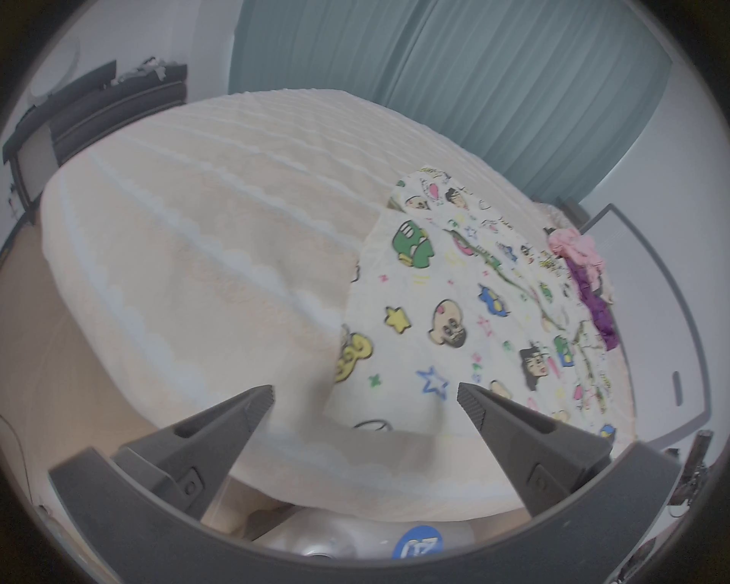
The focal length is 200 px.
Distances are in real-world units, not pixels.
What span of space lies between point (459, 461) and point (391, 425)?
6.3 cm

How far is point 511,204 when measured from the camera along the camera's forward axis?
21.85 inches

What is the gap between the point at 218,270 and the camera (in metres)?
0.12

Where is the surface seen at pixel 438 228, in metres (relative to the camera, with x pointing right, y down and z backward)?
(0.095, -0.080, -0.232)

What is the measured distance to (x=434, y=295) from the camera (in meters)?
0.17

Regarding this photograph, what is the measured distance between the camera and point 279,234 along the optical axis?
0.498ft

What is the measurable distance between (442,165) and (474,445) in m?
0.59

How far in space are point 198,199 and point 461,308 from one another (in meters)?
0.27

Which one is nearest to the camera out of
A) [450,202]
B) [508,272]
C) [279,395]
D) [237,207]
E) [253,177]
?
[279,395]

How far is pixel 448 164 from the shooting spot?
1.621 ft

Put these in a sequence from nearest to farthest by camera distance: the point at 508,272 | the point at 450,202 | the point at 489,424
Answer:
the point at 489,424
the point at 508,272
the point at 450,202

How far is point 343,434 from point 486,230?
36.1 cm

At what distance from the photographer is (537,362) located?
17.5 centimetres

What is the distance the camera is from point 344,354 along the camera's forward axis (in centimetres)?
11.7

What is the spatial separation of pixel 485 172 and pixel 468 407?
96.9 centimetres

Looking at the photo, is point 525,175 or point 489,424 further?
point 525,175

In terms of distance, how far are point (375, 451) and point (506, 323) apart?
0.601ft

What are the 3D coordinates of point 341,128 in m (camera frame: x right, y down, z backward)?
(-0.049, -0.372, -0.367)

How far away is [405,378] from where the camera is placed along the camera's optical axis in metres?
0.12

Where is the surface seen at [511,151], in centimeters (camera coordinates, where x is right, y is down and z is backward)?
(104.4, -99.8, -99.8)

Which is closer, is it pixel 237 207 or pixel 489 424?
pixel 489 424

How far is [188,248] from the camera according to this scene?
113 millimetres

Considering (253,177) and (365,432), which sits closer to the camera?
(365,432)
